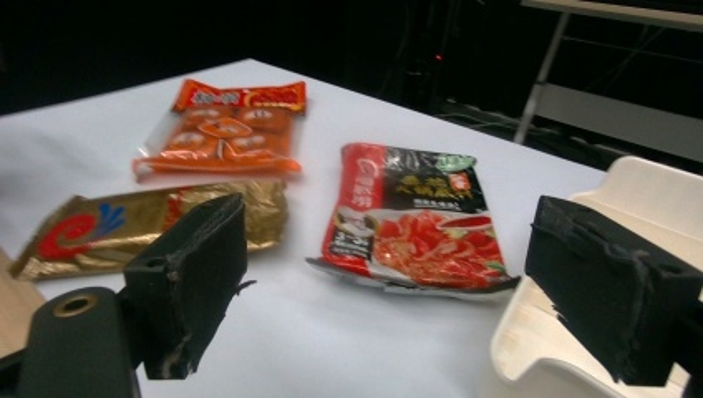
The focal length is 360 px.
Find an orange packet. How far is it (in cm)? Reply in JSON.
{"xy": [284, 97], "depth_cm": 54.5}
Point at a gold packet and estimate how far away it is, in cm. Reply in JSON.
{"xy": [96, 231], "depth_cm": 27.2}
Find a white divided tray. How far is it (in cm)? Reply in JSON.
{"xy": [647, 196], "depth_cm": 28.2}
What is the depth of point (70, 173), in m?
0.372
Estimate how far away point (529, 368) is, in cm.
15.2
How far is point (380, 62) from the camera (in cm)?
159.9
